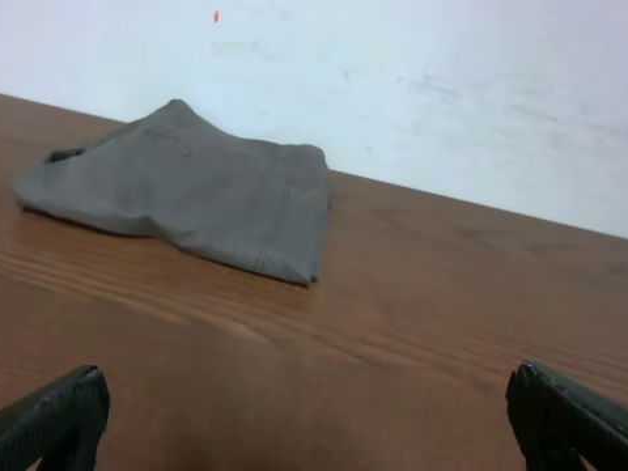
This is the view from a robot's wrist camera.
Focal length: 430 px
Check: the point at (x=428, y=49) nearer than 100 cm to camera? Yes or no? yes
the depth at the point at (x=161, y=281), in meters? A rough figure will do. 0.35 m
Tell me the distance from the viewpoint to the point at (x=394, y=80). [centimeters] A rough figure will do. 54 cm
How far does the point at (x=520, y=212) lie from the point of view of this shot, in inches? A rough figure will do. 24 in
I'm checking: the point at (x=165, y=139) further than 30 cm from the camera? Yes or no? yes
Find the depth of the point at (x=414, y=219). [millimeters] 536 mm
